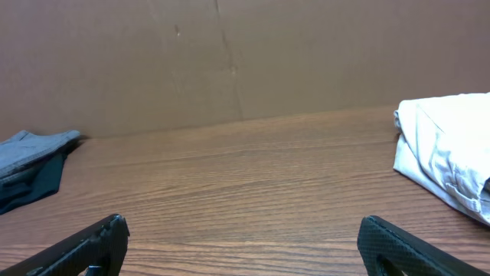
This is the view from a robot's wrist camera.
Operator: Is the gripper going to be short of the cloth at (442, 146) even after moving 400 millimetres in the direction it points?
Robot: No.
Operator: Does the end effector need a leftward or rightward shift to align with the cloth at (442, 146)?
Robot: Right for the cloth at (442, 146).
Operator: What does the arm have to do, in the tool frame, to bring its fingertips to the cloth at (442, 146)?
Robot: Move 249 millimetres to the right, 68 millimetres down and 205 millimetres forward.
